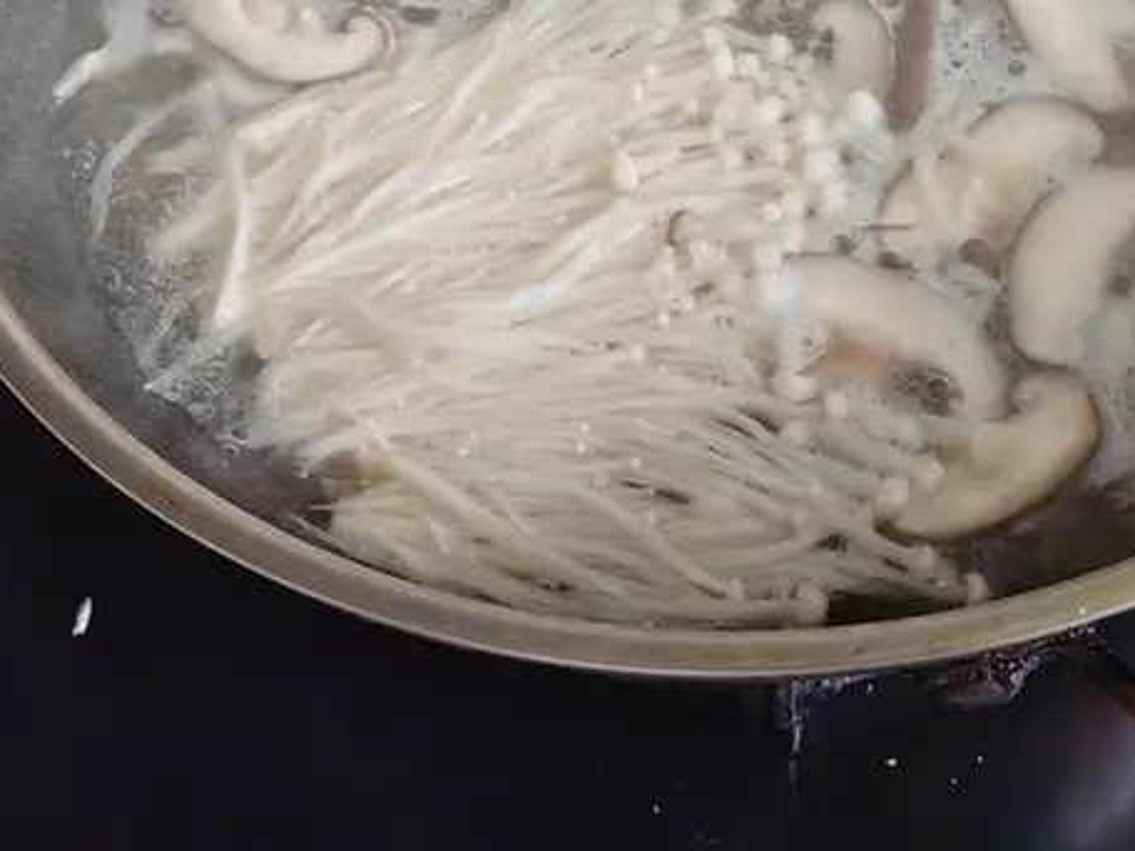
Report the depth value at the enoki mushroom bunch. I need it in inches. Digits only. 20.2
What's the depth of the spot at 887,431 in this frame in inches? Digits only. 19.4
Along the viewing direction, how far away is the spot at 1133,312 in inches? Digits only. 19.9
